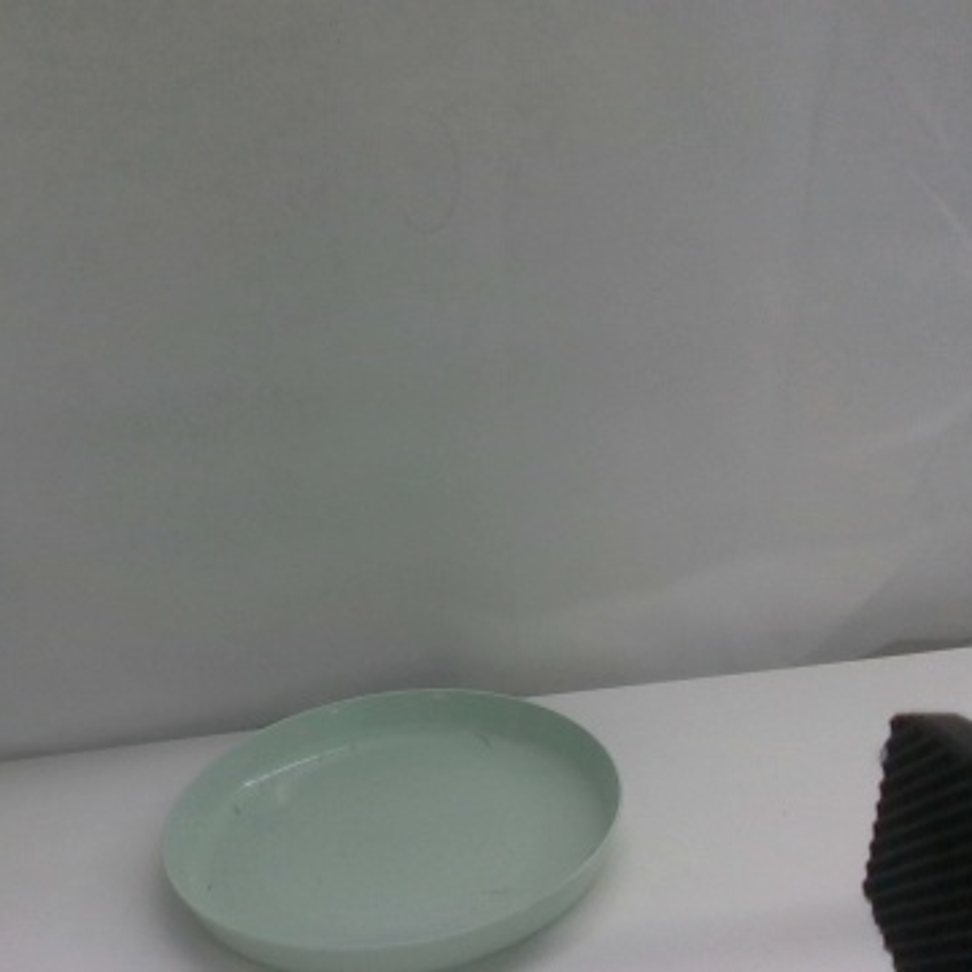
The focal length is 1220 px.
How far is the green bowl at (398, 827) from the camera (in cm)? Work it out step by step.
Physical size ~ 18.0 cm
Opposite edges: (166, 830), (611, 830)
Apparent size = 611 - 166 = 445 px
Depth = focal length * physical size / apparent size = 1220 * 18.0 / 445 = 49.3 cm
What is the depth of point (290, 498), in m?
0.597
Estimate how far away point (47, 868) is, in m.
0.524
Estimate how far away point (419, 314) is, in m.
0.573
